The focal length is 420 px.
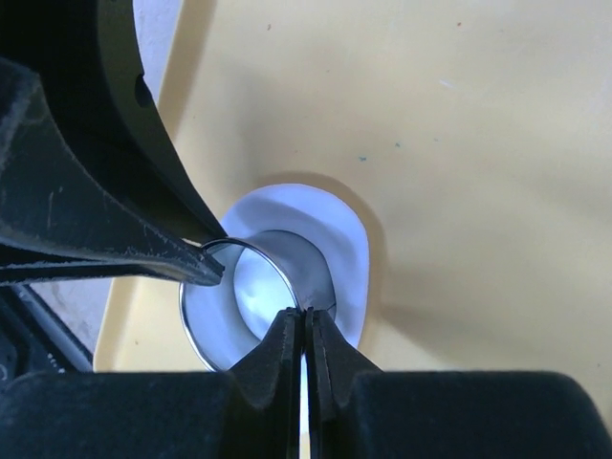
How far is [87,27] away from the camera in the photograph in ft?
0.232

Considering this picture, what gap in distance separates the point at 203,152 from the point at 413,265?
11.1cm

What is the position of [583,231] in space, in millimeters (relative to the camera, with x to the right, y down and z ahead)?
(85, 1, 124)

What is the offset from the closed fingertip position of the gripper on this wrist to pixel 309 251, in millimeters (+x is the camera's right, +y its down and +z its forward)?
(1, -20, 17)

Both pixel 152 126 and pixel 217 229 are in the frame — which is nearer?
pixel 152 126

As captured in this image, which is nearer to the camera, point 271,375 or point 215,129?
point 271,375

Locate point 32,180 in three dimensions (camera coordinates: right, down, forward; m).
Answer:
(-0.041, -0.007, 0.063)

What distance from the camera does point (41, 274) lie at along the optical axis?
5.17 inches

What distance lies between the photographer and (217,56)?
0.185m

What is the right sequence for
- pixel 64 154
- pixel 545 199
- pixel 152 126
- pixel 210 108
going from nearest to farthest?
pixel 64 154 < pixel 152 126 < pixel 545 199 < pixel 210 108

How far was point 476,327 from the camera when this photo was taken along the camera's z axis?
146 millimetres

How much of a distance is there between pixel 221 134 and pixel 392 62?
84mm

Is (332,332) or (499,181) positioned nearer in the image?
(332,332)

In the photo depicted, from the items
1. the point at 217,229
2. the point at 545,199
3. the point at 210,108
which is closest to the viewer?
the point at 545,199

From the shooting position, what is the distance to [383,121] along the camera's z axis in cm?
15.1

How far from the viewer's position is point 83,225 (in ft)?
0.285

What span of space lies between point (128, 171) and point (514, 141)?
0.378 feet

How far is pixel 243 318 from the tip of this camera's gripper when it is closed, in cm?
4.5

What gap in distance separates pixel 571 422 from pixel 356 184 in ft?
0.439

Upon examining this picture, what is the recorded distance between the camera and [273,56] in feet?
0.559

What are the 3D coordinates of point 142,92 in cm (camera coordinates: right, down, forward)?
(-3.9, -3.3, 10.0)

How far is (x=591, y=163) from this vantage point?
0.121 metres

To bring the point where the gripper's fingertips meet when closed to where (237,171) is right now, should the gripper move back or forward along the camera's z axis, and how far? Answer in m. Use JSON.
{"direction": "forward", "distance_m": 0.042}

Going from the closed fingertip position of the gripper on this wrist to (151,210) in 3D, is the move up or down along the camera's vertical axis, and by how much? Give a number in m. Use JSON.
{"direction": "up", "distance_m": 0.034}

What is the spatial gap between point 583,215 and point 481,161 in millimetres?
34

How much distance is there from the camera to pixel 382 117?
0.151 metres
